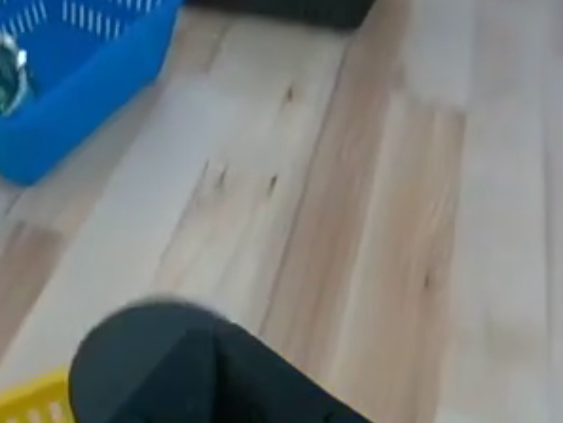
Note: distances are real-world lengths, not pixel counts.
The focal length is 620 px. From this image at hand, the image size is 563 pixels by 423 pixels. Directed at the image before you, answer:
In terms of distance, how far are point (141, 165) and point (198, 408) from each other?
0.875 feet

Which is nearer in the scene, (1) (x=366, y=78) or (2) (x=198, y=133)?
(2) (x=198, y=133)

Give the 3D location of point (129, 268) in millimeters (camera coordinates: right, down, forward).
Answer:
(-71, 26, 280)

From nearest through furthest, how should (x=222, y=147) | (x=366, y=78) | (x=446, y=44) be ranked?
(x=222, y=147) → (x=366, y=78) → (x=446, y=44)

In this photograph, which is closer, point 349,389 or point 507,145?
point 349,389

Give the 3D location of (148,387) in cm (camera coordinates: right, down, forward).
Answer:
(-1.7, 2.3, 7.6)

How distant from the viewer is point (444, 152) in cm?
37.0

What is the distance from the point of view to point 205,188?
32.2 cm

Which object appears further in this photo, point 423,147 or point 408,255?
point 423,147

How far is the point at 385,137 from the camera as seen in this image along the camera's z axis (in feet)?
1.22

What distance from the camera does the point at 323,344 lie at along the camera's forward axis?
10.74 inches

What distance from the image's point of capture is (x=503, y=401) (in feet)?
0.89

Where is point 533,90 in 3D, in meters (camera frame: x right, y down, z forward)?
(0.153, -0.075, 0.424)

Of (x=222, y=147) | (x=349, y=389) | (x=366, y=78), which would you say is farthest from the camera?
(x=366, y=78)

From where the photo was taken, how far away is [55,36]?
381mm

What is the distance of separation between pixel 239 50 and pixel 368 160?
0.391 ft

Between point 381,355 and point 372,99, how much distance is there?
0.18m

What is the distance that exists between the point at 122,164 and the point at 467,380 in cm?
19.5

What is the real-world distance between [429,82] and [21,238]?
26.9 cm

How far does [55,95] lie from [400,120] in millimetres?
205

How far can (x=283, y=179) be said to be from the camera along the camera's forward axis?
1.104 feet

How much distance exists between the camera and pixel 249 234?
307 millimetres

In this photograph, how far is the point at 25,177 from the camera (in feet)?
0.97
